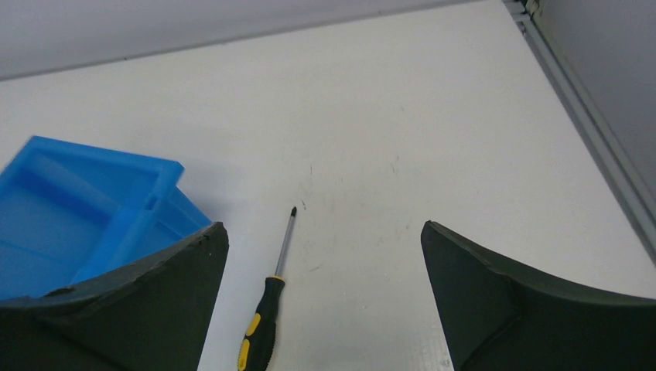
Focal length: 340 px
Q1. If the gripper heads right from where it is now, is it moving toward the blue bin at 97,209?
(A) Yes (B) No
A1. B

Q2. Which way along the image's horizontal axis does the screwdriver at 258,342 need to go to meet the blue bin at 97,209? Choose left or right.
(A) right (B) left
A2. B

Q3. If the robot picked up the blue bin at 97,209 and carried it over to the screwdriver at 258,342, would it move up or down in the image?
(A) down (B) up
A3. A

